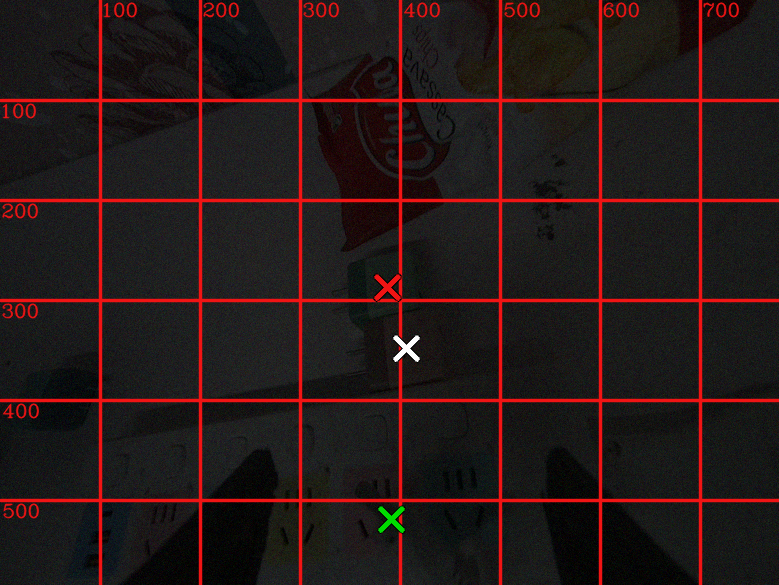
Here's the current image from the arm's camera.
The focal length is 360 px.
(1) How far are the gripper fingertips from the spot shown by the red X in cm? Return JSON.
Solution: {"result_cm": 13.6}
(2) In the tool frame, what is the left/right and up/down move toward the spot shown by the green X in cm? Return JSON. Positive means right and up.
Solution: {"right_cm": -0.6, "up_cm": -5.9}
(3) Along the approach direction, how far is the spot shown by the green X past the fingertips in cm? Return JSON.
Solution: {"result_cm": 2.0}
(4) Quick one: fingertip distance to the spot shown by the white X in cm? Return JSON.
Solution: {"result_cm": 11.0}
